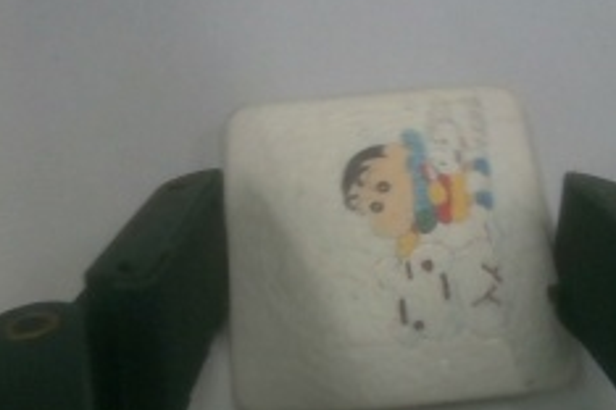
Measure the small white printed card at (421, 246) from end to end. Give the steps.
Actual size ≈ 5.0 cm
Opposite edges: (232, 266), (547, 234)
Apparent size = √((547 − 232)² + (266 − 234)²) = 317 px
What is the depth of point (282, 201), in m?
0.098
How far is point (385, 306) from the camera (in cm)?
10.0
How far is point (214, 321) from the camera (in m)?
0.088
